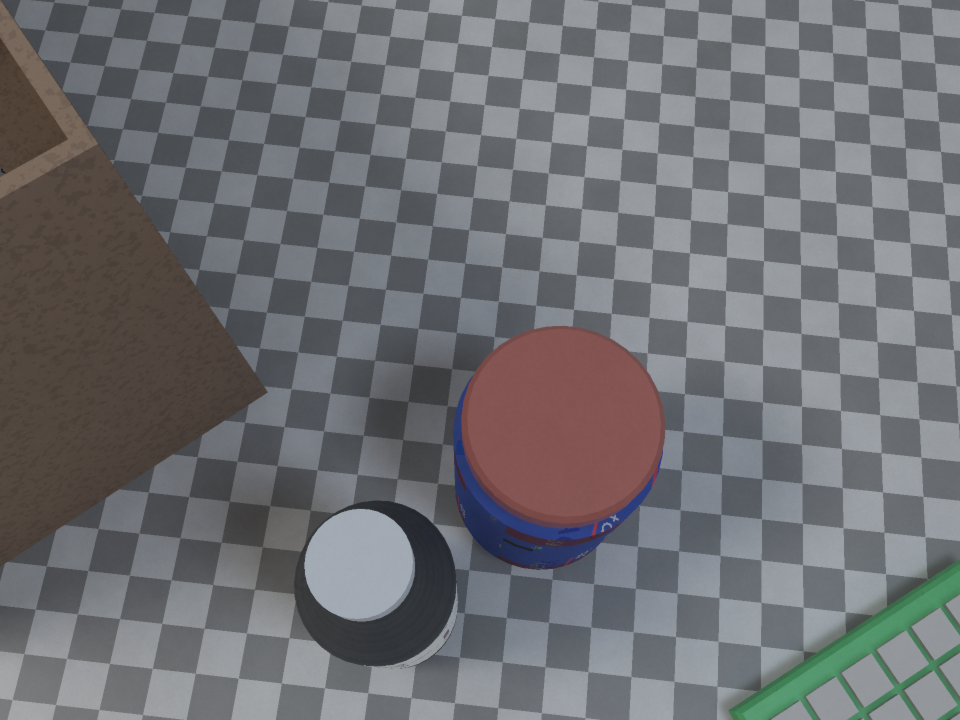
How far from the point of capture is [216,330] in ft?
1.184

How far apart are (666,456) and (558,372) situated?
137 mm

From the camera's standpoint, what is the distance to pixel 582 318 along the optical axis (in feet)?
1.512

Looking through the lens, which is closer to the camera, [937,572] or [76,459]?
[76,459]

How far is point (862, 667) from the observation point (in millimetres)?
393

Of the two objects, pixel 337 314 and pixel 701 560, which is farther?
pixel 337 314

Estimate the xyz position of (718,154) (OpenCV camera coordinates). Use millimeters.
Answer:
(128, -110, 493)

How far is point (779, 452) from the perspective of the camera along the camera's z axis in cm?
44.0

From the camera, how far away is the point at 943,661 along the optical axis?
1.303 feet

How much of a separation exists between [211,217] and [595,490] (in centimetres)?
27.0

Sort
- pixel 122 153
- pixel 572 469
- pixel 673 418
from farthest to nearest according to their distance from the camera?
1. pixel 122 153
2. pixel 673 418
3. pixel 572 469

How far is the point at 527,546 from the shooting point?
0.350m

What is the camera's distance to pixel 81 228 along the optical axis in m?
0.260

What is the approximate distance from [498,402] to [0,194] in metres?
0.164

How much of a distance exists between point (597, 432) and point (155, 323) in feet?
0.529

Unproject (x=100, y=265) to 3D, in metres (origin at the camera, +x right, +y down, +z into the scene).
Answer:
(-0.116, -0.029, 0.280)

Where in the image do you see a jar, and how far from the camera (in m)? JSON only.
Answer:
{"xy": [555, 445], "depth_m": 0.315}

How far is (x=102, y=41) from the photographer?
50.9 centimetres
